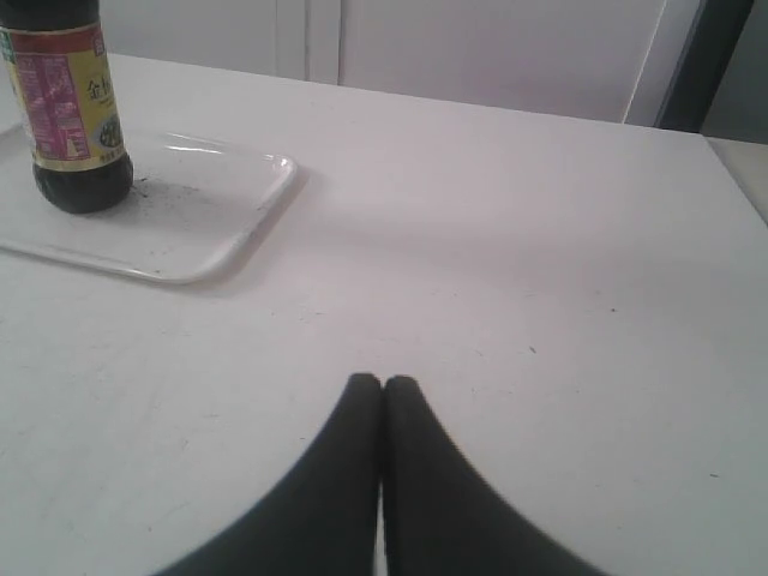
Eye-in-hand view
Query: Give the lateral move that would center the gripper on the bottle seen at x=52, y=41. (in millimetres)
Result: Should be 198 millimetres to the left.
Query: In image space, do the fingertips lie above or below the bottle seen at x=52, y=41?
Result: The fingertips appear below the bottle seen at x=52, y=41 in the photo.
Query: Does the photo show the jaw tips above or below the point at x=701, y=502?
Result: The jaw tips appear above the point at x=701, y=502 in the photo.
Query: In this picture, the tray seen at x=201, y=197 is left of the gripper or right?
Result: Left, judging by the image.
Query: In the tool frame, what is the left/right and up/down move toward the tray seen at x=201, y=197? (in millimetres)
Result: Shift 139 millimetres to the left and 43 millimetres down.
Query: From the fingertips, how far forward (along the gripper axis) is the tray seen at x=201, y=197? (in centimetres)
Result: Close to 35.8 centimetres.
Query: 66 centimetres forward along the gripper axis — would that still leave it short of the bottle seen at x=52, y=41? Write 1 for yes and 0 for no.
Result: 0
